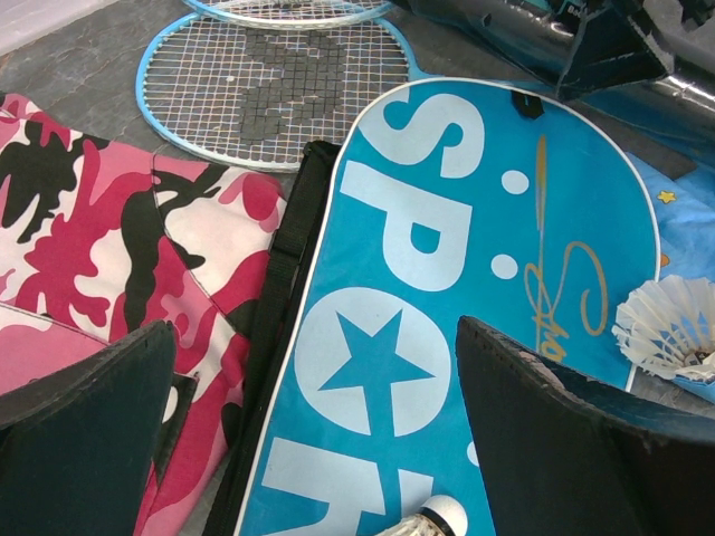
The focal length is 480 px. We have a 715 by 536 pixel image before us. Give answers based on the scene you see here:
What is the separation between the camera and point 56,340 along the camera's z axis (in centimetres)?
28.2

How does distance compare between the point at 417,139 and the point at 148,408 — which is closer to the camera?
the point at 148,408

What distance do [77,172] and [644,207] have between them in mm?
410

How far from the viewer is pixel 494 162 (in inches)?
15.01

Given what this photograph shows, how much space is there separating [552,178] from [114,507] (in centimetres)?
36.5

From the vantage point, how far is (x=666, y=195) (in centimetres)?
38.5

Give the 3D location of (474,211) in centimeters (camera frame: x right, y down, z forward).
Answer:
(8.5, -4.2, 36.5)

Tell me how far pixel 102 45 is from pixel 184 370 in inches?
12.73

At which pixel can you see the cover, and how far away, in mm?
(466,223), 360 mm

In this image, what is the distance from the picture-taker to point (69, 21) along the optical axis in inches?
16.96

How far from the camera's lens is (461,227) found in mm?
359

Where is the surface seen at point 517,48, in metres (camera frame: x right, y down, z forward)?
(0.120, -0.166, 0.374)

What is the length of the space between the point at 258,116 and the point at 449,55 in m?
0.19

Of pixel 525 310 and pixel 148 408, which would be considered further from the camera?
pixel 525 310

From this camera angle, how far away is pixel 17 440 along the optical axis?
0.221 ft

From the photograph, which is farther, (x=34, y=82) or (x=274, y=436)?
(x=34, y=82)

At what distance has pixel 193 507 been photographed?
0.28 m

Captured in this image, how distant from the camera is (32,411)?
0.08 m
